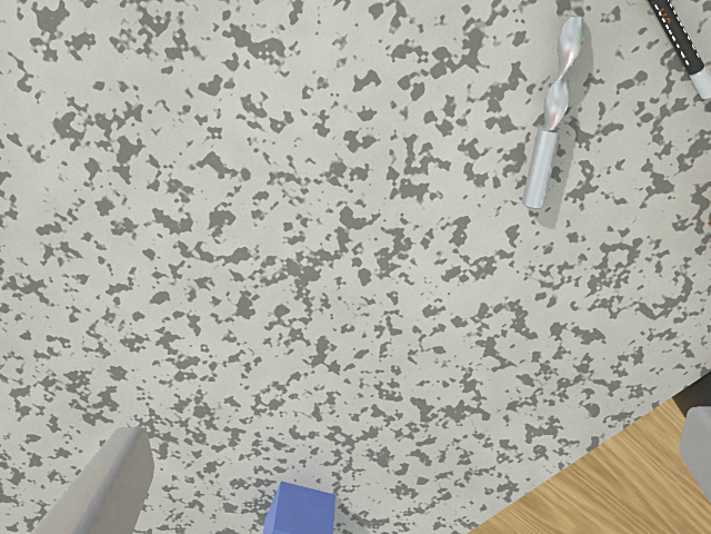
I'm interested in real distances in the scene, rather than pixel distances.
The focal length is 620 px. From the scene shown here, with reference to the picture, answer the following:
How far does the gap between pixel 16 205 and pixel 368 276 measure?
183mm

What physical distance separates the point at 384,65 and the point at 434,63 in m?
0.02

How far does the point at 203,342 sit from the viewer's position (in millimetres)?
356

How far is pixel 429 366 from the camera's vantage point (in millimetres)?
362

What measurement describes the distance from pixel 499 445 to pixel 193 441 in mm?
193

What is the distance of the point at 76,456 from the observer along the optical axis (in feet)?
1.31

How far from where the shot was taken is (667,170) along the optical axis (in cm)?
30.4

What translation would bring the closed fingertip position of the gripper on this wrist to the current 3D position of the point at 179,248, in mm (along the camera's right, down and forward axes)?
(-104, -41, 216)

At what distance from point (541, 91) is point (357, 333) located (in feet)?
0.53

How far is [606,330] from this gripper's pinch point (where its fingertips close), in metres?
0.27

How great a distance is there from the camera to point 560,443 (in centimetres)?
38.9

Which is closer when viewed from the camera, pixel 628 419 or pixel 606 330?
pixel 606 330

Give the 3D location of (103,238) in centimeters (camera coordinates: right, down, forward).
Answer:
(-13.1, -1.5, 32.6)

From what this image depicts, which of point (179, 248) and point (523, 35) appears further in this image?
point (179, 248)

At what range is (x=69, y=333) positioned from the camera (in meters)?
0.35

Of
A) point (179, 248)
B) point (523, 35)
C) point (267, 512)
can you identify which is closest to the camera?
point (523, 35)

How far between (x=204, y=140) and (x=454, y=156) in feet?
0.40

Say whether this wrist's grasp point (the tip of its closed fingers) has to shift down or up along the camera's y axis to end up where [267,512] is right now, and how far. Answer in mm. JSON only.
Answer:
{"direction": "down", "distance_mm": 135}

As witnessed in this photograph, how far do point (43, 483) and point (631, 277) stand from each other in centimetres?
38.7

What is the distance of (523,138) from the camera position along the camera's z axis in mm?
297

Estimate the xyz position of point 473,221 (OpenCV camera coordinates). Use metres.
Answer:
(0.061, -0.023, 0.318)

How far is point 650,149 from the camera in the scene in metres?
0.30

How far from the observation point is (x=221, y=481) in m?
0.41

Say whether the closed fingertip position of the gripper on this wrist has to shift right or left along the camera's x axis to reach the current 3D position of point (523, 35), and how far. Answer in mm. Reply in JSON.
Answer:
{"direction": "right", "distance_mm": 64}

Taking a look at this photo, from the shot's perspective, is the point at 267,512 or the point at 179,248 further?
the point at 267,512

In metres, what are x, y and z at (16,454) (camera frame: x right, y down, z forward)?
(-0.215, 0.119, 0.398)

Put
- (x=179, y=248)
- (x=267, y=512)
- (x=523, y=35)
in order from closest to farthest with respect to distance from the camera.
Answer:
(x=523, y=35), (x=179, y=248), (x=267, y=512)
